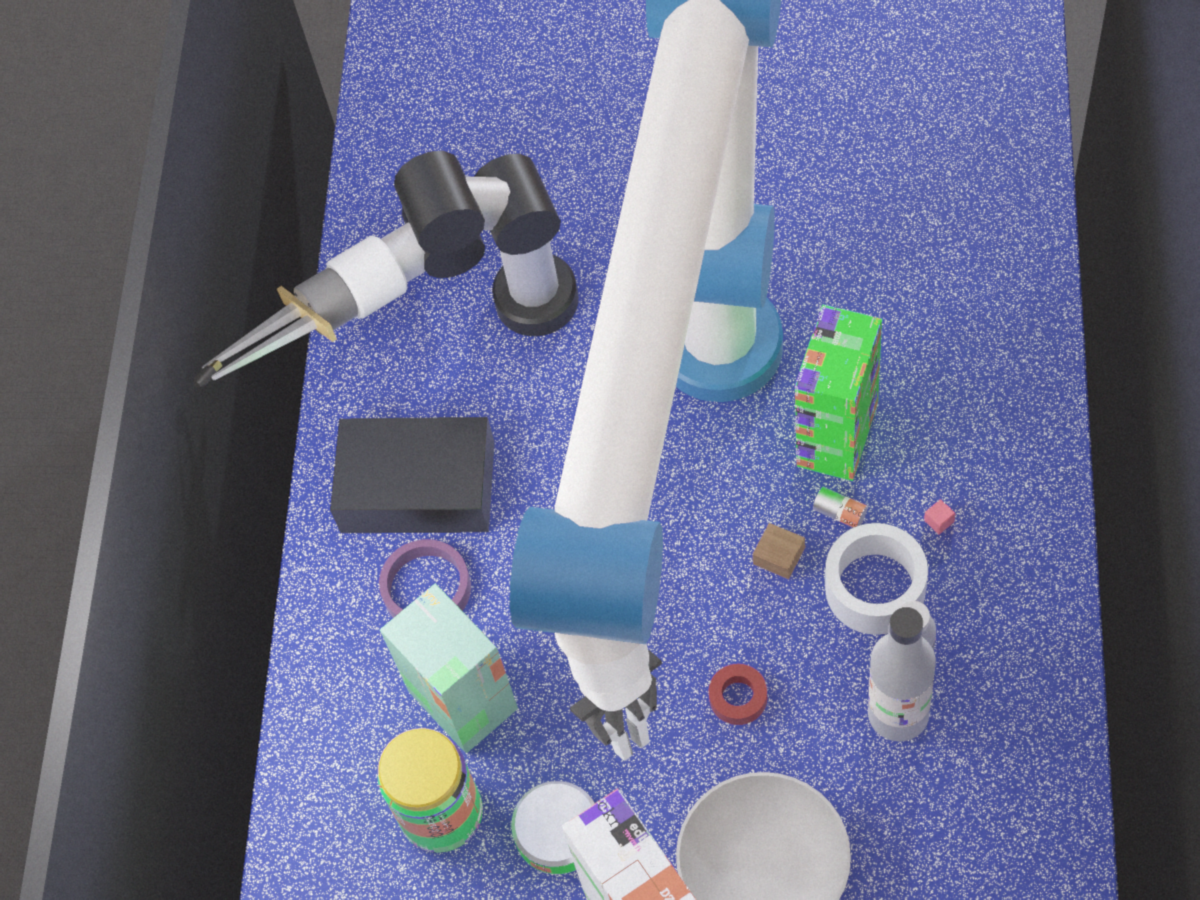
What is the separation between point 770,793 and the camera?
213.1 centimetres

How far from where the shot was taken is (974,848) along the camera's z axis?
6.924 feet

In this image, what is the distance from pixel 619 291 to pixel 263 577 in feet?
3.019

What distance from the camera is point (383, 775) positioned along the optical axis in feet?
6.726

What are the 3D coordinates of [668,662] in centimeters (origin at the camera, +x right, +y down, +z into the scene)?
(6.9, 21.4, 222.5)

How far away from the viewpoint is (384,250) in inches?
92.19

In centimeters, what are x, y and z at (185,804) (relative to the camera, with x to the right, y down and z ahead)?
(-43.9, 37.5, 233.5)

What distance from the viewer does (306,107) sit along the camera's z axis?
9.443 ft

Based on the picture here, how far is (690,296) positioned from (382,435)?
0.513m

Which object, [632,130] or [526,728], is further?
[632,130]

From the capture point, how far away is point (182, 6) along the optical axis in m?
2.345

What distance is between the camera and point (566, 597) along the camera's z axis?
71.46 inches

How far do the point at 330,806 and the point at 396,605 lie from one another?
214mm

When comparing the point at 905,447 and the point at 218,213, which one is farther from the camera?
the point at 218,213

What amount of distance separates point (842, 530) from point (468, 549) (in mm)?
389

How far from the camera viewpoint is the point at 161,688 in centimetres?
225.0

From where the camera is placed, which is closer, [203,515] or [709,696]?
[709,696]
